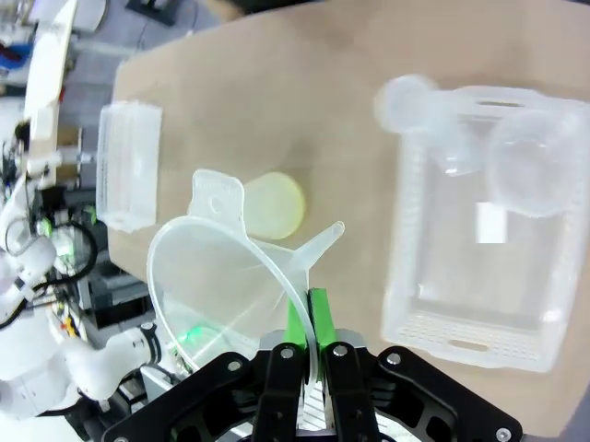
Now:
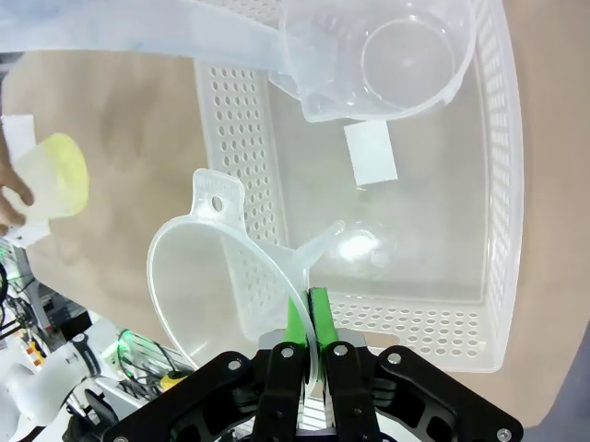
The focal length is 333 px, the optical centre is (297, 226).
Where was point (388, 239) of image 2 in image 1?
[488, 282]
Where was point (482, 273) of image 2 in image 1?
[543, 312]
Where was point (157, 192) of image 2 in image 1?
[305, 216]
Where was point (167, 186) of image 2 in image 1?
[317, 213]
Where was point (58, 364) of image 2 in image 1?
[124, 345]
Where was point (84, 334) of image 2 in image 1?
[152, 323]
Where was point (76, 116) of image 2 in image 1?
[222, 130]
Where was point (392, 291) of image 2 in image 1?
[483, 318]
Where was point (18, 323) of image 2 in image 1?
[55, 298]
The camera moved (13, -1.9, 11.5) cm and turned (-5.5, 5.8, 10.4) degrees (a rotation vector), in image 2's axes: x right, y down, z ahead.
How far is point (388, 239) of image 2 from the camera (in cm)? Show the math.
Same point in image 1: (488, 282)
Lens distortion: too large to triangulate
Depth by eye ≈ 27.9 cm
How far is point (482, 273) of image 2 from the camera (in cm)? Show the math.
Same point in image 1: (543, 312)
Lens distortion: too large to triangulate
Depth by eye ≈ 24.8 cm
